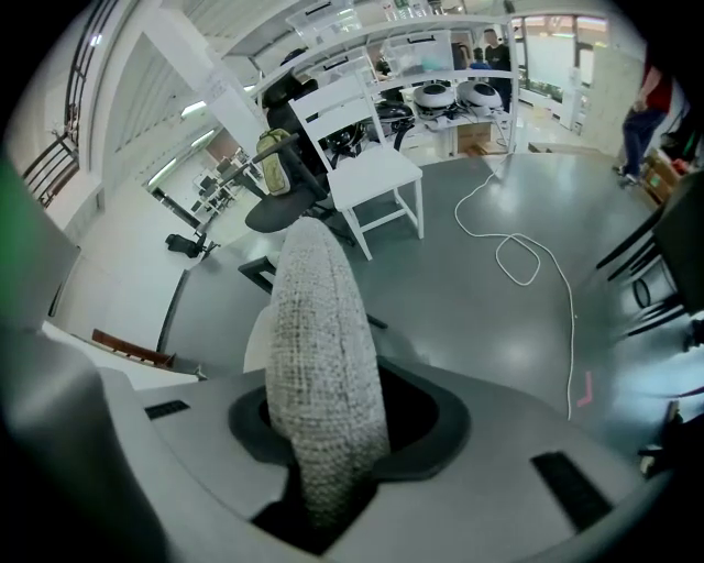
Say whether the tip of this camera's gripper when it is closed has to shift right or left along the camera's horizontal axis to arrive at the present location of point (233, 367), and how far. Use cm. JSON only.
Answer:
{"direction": "left", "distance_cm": 97.7}

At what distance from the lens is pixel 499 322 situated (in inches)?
22.92

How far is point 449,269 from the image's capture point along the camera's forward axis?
0.784 m

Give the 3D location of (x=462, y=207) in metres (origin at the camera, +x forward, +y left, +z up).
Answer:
(0.909, -0.692, 0.450)

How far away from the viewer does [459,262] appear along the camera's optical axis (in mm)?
778

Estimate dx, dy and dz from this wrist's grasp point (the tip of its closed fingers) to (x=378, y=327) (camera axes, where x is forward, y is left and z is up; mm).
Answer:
(684, -126, -193)

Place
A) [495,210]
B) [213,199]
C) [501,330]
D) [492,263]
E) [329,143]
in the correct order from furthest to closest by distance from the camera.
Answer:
[213,199] → [329,143] → [495,210] → [492,263] → [501,330]

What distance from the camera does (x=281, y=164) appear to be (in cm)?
77.3

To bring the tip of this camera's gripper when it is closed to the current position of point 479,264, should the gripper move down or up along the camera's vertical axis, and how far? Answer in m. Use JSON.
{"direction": "up", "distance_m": 0.118}

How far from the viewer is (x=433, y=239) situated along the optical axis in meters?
0.892

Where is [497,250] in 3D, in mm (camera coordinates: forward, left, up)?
(715, -761, 144)

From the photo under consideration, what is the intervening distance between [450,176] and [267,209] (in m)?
1.326

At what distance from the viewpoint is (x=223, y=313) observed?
1.447m

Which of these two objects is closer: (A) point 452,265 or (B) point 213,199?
(A) point 452,265

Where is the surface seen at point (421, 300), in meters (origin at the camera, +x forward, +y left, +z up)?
(0.772, -0.328, -0.115)

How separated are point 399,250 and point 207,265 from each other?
10.372 ft

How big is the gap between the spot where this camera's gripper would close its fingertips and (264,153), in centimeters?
74.3

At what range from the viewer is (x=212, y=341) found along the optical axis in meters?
1.330

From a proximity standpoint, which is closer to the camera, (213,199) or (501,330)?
(501,330)

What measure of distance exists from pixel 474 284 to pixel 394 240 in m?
0.518

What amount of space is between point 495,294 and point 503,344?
23.5 centimetres

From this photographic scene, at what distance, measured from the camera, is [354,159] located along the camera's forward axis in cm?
83.2

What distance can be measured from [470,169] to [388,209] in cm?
77.3

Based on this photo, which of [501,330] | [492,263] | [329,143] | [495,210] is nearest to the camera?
[501,330]

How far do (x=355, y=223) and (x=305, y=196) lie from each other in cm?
33.2

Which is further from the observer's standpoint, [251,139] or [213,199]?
[213,199]

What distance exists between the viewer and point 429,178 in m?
1.129
